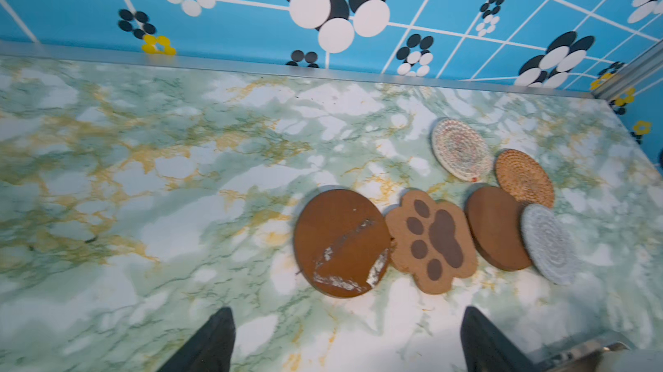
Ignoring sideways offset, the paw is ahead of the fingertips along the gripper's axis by 203 mm.
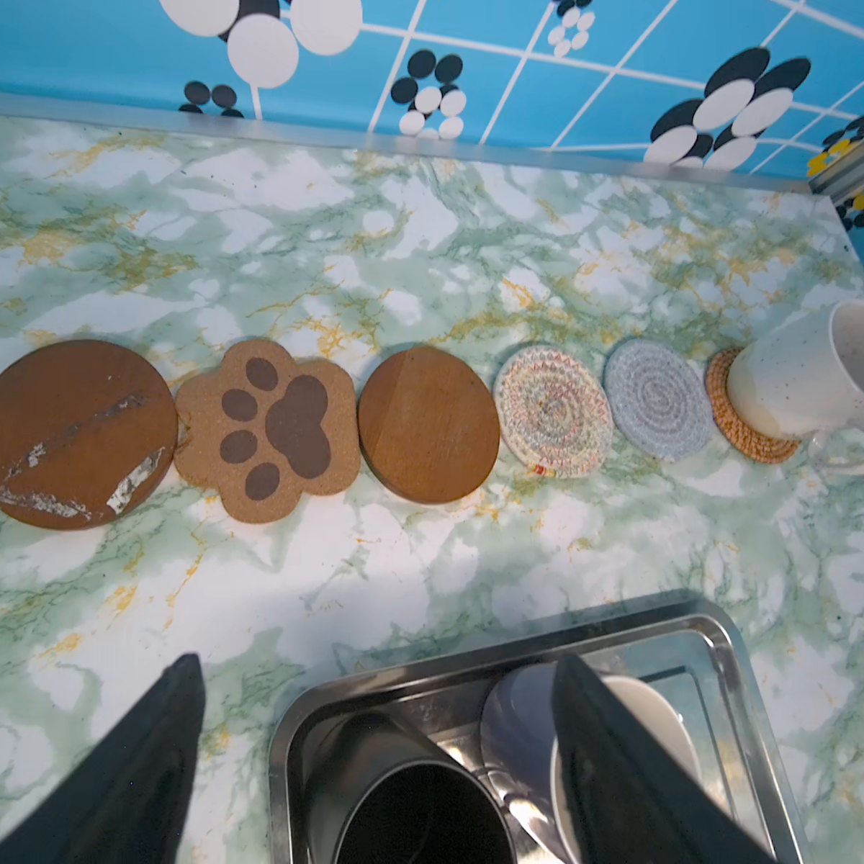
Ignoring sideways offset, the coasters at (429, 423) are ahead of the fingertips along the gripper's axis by 251 mm.
